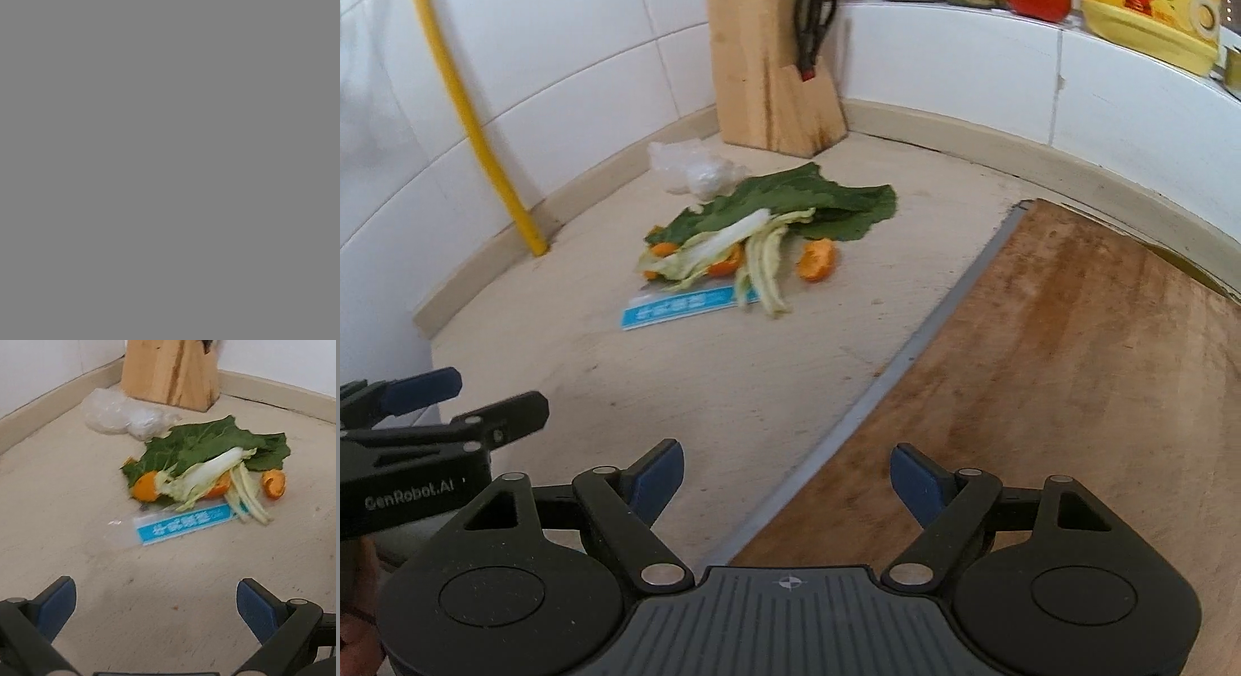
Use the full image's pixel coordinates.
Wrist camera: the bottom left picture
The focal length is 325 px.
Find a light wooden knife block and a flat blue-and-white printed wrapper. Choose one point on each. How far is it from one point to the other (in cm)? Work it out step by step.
Light wooden knife block: at (175, 350), depth ≈ 42.7 cm
Flat blue-and-white printed wrapper: at (178, 525), depth ≈ 28.7 cm
Offset in the image plane ≈ 24.2 cm
Depth offset = 42.7 - 28.7 = 14.0 cm
Straight-line distance = √(offset in the image plane² + depth offset²) = √(24.2² + 14.0²) = 28.0 cm
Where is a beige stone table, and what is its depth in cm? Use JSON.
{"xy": [14, 536], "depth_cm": 28.8}
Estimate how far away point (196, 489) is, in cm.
30.1
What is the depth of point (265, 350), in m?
0.458
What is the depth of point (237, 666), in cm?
19.4
